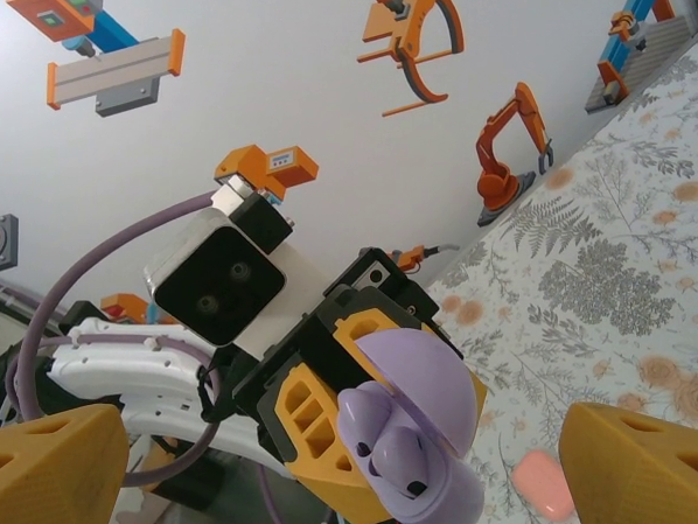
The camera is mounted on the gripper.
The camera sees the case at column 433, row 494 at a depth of 0.107 m.
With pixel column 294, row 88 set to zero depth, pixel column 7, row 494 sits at -0.560 m.
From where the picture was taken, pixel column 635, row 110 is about 0.647 m away.
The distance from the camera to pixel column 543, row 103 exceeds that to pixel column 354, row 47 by 0.102 m.
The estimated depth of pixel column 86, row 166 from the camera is 0.604 m.
